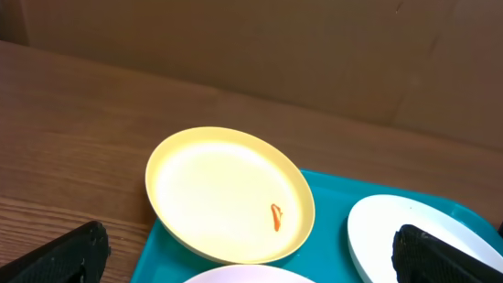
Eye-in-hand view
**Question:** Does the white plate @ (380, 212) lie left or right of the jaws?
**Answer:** From the hand's current position, the white plate @ (380, 212) is to the right.

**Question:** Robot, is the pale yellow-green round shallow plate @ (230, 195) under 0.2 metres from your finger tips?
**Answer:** nope

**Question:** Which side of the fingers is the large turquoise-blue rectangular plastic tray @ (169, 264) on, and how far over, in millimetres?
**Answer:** The lateral move that lines the hand up with the large turquoise-blue rectangular plastic tray @ (169, 264) is 71 millimetres to the left.

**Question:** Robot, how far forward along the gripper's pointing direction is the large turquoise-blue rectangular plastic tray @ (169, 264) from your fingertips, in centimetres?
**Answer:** The forward distance from the fingertips along the gripper's axis to the large turquoise-blue rectangular plastic tray @ (169, 264) is 11.1 centimetres.

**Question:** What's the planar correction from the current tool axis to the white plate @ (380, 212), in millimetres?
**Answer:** The alignment correction needed for the white plate @ (380, 212) in the gripper frame is 159 millimetres to the right and 175 millimetres down.

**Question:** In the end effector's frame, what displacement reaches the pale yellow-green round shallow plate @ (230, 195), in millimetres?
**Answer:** The hand-frame displacement from the fingertips to the pale yellow-green round shallow plate @ (230, 195) is 23 millimetres to the left, 138 millimetres down and 198 millimetres forward.

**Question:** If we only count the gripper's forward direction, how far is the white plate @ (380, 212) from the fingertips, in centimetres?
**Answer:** Moving straight along its axis, the tool tip reaches the level of the white plate @ (380, 212) after 21.1 centimetres.

